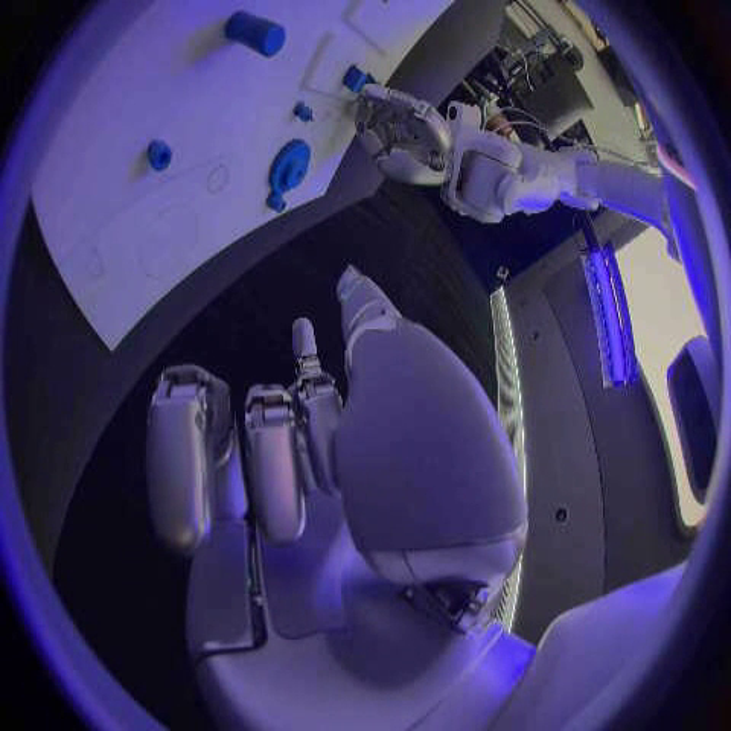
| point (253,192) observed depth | 183 millimeters |
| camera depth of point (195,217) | 133 millimeters |
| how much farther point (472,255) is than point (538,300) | 663 millimeters |
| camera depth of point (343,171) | 346 millimeters |
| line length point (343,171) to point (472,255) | 2793 millimeters |
